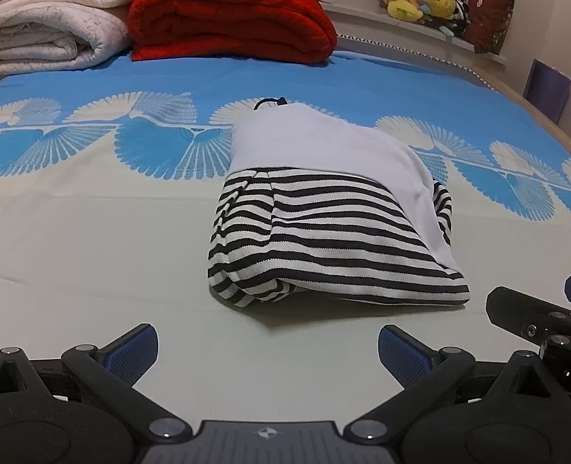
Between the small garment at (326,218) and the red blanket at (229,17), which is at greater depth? That's the red blanket.
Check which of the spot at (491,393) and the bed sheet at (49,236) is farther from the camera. The bed sheet at (49,236).
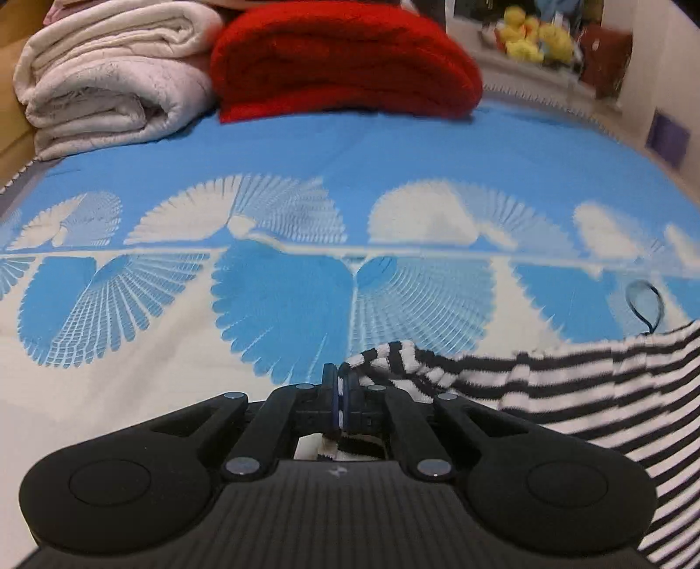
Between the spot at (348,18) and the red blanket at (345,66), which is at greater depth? That's the red blanket at (345,66).
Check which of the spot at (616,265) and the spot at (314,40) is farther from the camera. The spot at (314,40).
